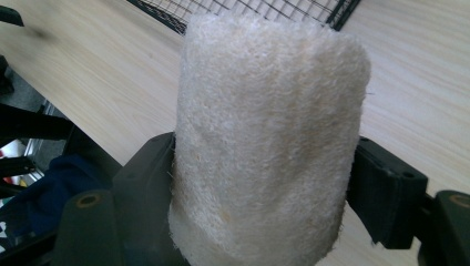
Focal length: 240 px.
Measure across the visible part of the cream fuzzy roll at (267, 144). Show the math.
Real span: about 5.4 cm
Edges: (177, 136), (352, 152)
Apparent span = sqrt((352 - 177)^2 + (152 - 136)^2) = 176 px
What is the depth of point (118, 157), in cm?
33.5
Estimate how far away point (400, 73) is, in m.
0.220
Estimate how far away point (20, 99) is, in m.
1.349
